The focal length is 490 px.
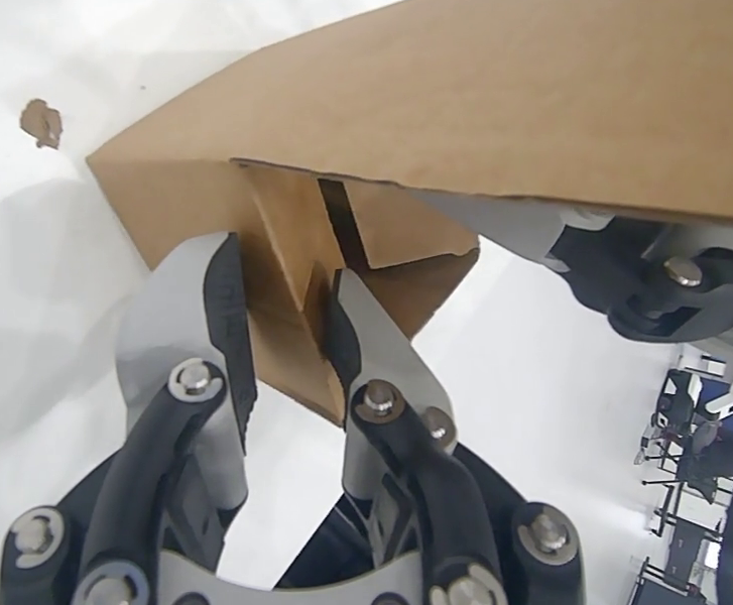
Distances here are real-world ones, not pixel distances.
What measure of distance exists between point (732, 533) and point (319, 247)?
0.520 feet

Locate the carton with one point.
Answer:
(544,89)

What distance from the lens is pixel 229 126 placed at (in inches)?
4.49

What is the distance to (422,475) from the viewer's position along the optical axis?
80mm

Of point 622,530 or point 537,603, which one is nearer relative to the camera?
point 537,603

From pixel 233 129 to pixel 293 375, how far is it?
6.9cm

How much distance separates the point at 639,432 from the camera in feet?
15.822

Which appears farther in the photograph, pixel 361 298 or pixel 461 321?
pixel 461 321

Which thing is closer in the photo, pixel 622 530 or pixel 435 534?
pixel 435 534

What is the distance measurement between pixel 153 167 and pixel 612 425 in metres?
4.504

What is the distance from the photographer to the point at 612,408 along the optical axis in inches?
154.48

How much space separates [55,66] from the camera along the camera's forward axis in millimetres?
122

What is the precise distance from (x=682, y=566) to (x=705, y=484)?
1036mm

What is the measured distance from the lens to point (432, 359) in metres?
0.336

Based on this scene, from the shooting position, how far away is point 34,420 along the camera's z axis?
13.9cm

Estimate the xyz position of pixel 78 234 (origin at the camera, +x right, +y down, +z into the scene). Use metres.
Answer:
(-0.090, -0.021, 0.138)

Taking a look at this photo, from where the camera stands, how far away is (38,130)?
0.122 metres

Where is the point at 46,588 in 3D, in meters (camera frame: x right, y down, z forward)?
(-0.044, 0.040, 0.061)
